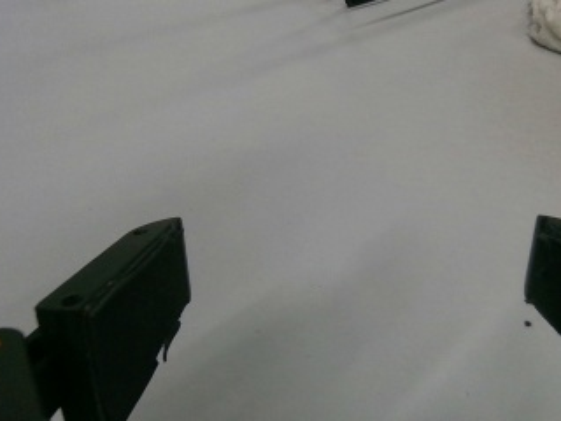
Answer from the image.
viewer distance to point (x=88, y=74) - 204 millimetres
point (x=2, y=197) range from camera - 156 millimetres
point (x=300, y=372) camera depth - 119 millimetres
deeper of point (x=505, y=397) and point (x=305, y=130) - point (x=305, y=130)
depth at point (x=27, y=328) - 125 millimetres
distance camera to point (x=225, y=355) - 122 millimetres
